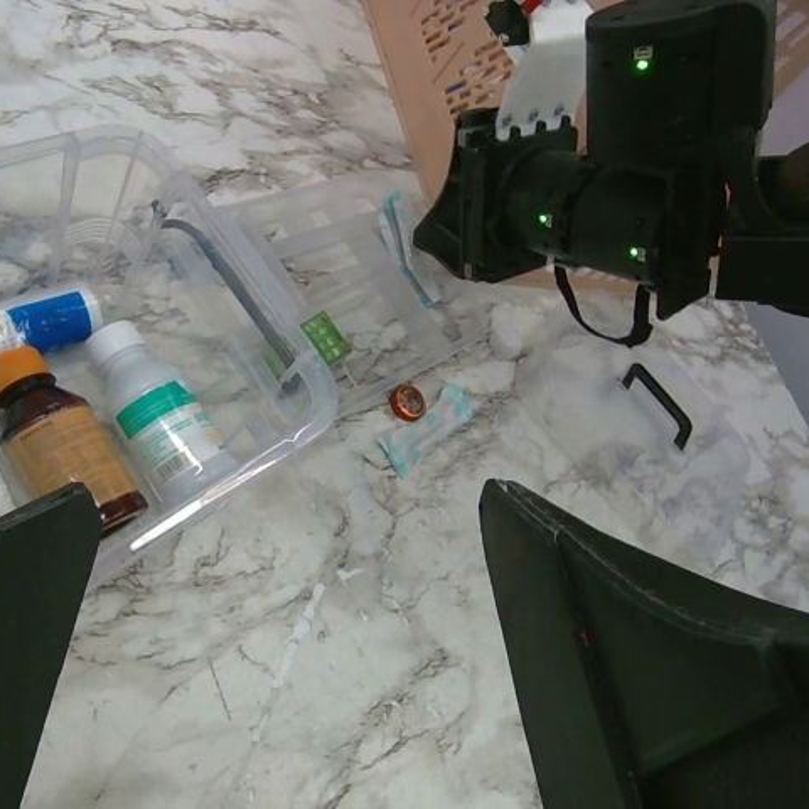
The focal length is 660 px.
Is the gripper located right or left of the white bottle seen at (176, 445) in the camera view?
Right

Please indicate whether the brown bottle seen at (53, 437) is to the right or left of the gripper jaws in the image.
Left

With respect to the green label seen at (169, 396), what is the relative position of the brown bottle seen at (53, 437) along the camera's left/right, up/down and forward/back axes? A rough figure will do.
Left: 5 centimetres / down: 2 centimetres / back: 3 centimetres

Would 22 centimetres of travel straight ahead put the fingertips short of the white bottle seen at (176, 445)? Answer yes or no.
No

